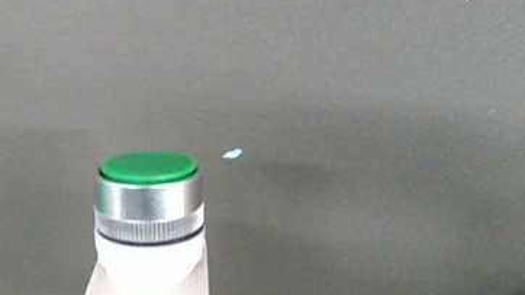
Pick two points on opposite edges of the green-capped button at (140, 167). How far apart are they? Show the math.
Physical size ≈ 2.5 cm
Endpoints: (100, 167), (196, 167)
Apparent size = 196 − 100 = 96 px
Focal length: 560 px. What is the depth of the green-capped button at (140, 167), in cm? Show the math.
Distance from the camera = focal length × physical size ÷ apparent size = 560 × 2.5 ÷ 96 = 14.6 cm
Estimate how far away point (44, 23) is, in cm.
22.2
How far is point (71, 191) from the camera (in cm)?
24.0
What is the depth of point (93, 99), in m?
0.23
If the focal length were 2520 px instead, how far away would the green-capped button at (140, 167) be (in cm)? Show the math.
Distance from the camera = focal length × physical size ÷ apparent size = 2520 × 2.5 ÷ 96 = 65.6 cm
